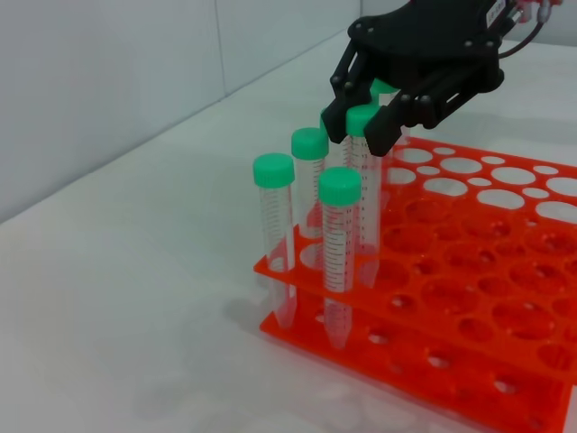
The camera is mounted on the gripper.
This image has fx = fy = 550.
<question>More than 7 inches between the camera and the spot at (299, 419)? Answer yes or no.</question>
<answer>yes</answer>
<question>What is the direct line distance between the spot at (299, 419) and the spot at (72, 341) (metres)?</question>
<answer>Around 0.145 metres.</answer>
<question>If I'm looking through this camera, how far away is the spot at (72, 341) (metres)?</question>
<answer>Close to 0.327 metres.</answer>
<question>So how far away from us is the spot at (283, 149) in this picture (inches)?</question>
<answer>21.2 inches, roughly.</answer>
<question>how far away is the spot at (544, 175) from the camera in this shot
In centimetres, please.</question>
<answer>That's 38.7 centimetres.</answer>
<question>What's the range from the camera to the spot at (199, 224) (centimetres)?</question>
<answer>Around 42.8 centimetres.</answer>
